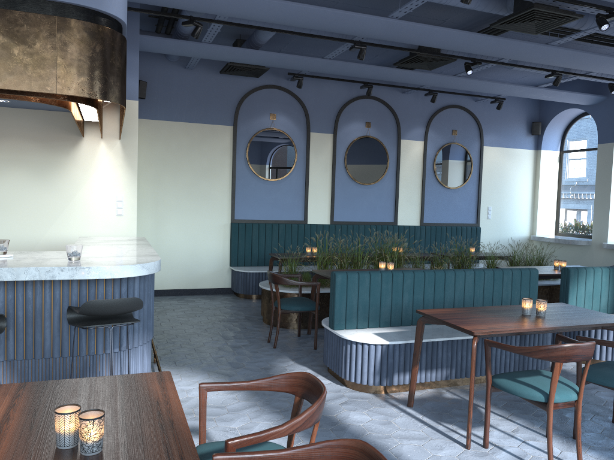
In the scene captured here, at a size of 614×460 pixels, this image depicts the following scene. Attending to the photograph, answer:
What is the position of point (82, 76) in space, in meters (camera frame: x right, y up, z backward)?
(-1.50, 1.03, -3.55)

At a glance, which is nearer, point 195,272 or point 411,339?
point 411,339

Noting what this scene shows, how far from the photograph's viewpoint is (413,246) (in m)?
9.59

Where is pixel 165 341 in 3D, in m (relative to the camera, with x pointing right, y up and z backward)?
(-1.52, -1.19, -5.69)

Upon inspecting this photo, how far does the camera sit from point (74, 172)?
6198mm

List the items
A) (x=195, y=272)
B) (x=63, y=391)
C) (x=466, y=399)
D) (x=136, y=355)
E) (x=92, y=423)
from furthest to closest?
1. (x=195, y=272)
2. (x=466, y=399)
3. (x=136, y=355)
4. (x=63, y=391)
5. (x=92, y=423)

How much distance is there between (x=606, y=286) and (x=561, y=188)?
5.50m

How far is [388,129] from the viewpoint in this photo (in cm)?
936

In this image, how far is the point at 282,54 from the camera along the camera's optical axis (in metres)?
7.02

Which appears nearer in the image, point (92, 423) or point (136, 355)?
point (92, 423)

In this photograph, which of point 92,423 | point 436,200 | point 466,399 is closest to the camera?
point 92,423

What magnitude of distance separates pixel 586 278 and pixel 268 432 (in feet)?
15.4

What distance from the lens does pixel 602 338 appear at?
5198 mm

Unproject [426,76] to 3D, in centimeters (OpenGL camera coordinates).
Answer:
(177, 226, -785)

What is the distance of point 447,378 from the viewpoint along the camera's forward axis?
4486mm

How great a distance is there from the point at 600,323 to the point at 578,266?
405cm

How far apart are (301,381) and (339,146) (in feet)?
23.0

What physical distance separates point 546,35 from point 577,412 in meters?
5.35

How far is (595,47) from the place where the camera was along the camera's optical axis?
25.3ft

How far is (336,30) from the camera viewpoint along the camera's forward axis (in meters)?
5.71

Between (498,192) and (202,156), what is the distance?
5.70m

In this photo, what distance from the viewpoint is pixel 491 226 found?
10264mm

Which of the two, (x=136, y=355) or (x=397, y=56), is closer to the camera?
(x=136, y=355)
